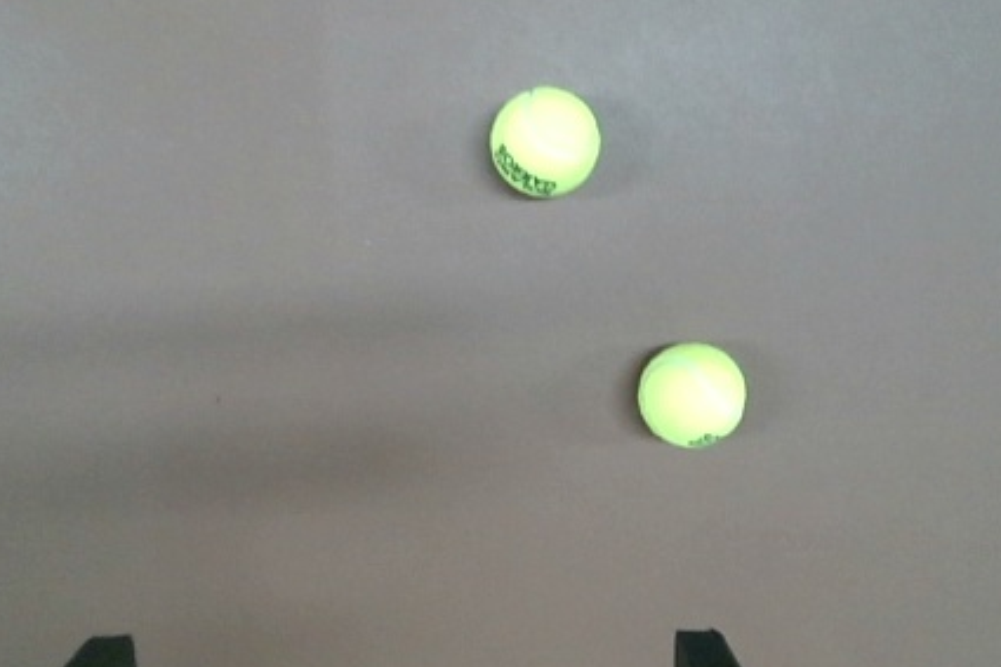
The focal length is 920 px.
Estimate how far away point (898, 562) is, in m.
0.643
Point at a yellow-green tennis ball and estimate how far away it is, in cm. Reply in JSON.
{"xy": [542, 142], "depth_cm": 54.8}
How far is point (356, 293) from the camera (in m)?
0.626
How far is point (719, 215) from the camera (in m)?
0.609
